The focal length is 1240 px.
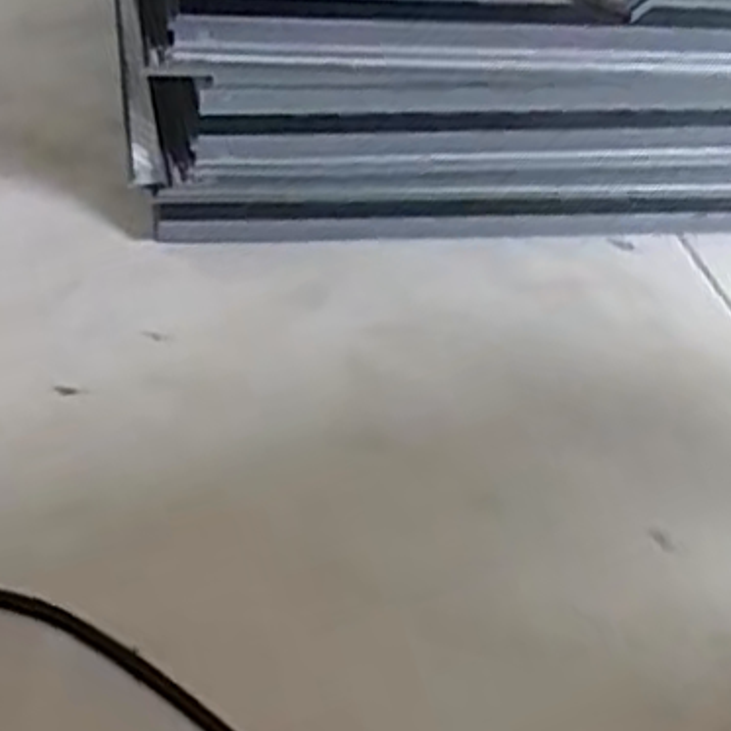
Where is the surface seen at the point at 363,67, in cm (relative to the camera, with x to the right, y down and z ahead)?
(-0.1, -21.0, 85.8)

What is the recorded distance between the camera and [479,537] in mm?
766

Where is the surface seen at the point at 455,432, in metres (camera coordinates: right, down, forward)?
(0.059, 0.043, 0.823)

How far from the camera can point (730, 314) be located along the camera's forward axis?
975 millimetres

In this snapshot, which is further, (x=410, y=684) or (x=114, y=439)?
(x=114, y=439)

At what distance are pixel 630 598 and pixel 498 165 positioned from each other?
0.35 metres

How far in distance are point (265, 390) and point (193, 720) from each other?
0.803 ft

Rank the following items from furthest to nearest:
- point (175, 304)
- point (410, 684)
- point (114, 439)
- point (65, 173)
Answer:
point (65, 173) → point (175, 304) → point (114, 439) → point (410, 684)

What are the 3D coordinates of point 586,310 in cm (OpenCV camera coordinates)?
(16.6, -4.2, 93.9)

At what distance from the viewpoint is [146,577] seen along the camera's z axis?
0.71 meters

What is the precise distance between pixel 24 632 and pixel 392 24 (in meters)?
0.46

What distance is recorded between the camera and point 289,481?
760mm

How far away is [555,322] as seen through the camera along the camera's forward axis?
0.92 meters

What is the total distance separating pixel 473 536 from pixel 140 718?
0.746 feet

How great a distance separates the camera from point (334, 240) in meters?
0.96

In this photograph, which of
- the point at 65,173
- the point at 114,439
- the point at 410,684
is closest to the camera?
the point at 410,684

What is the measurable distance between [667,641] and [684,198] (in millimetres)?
411

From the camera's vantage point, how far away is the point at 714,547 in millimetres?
794

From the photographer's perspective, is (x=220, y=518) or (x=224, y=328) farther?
(x=224, y=328)

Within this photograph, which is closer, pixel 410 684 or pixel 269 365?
pixel 410 684

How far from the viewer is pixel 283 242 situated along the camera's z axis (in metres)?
0.95

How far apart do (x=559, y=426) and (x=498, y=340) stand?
87mm

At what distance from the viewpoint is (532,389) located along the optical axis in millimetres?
861
